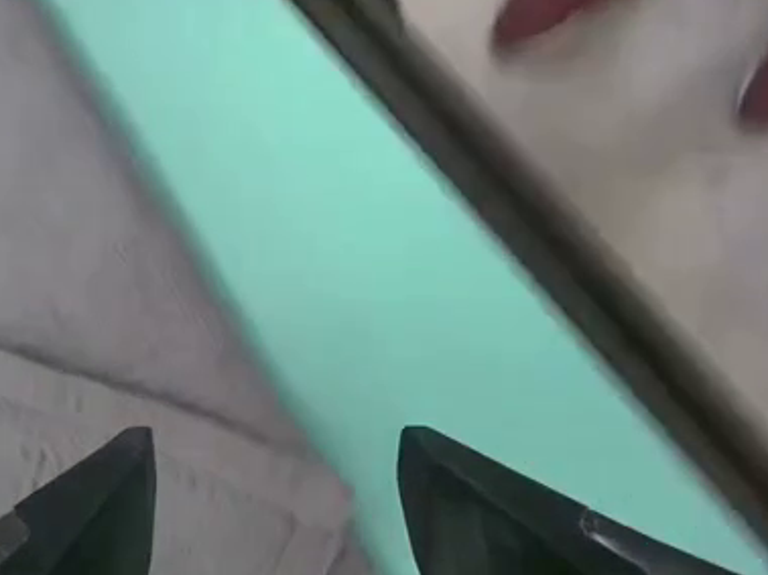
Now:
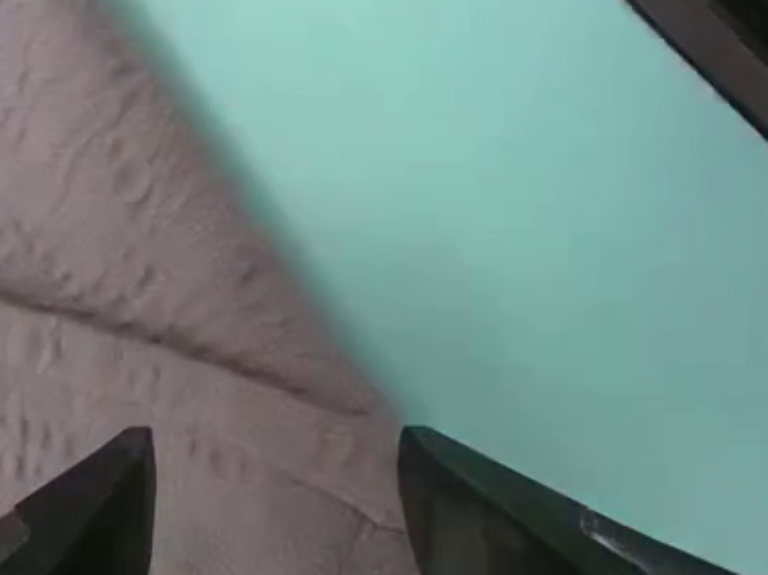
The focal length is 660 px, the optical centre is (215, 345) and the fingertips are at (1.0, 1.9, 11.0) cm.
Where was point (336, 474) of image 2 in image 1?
[280, 493]
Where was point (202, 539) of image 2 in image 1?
[178, 541]
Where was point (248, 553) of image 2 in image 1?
[213, 551]
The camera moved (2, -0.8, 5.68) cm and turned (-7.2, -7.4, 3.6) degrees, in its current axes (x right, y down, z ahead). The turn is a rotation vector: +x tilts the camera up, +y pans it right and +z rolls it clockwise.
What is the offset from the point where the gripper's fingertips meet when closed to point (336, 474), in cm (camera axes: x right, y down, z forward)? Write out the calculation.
Same point in image 1: (280, 493)
Lens distortion: small
With the camera's turn undone = (280, 493) rotated by (7.2, 7.4, -3.6) degrees = (372, 403)
Parallax in y = 403 - 474 = -71 px
Pixels from centre = 403 - 345 = 58 px
Depth = (focal length * move down - pixels from centre * move ahead) / parallax = (660 * (-0.8) - 58 * 5.68) / (-71) = (-528 - 329.44) / (-71) = -857.44 / (-71) = 12.1 cm
Right of the camera = (x - centre x) * depth / focal length = (336 - 215) * 12.1 / 660 = 2.2 cm
Down from the camera = (y - centre y) * depth / focal length = (474 - 345) * 12.1 / 660 = 2.4 cm
From the fingertips = (right, down, depth) - fingertips = (2.2, 2.4, 12.1) - (1.0, 1.9, 11.0) = (1.2, 0.5, 1.1) cm
Between the fingers? maybe
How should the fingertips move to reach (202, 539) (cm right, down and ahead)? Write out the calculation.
Same point in image 1: (178, 541)
Lens distortion: small
With the camera's turn undone = (178, 541) rotated by (7.2, 7.4, -3.6) degrees = (273, 453)
Parallax in y = 453 - 539 = -86 px
Pixels from centre = 453 - 345 = 108 px
Depth = (focal length * move down - pixels from centre * move ahead) / parallax = (660 * (-0.8) - 108 * 5.68) / (-86) = (-528 - 613.44) / (-86) = -1141.44 / (-86) = 13.3 cm
Right of the camera = (x - centre x) * depth / focal length = (202 - 215) * 13.3 / 660 = -0.3 cm
Down from the camera = (y - centre y) * depth / focal length = (539 - 345) * 13.3 / 660 = 3.9 cm
From the fingertips = (right, down, depth) - fingertips = (-0.3, 3.9, 13.3) - (1.0, 1.9, 11.0) = (-1.3, 2.0, 2.3) cm
Between the fingers? no
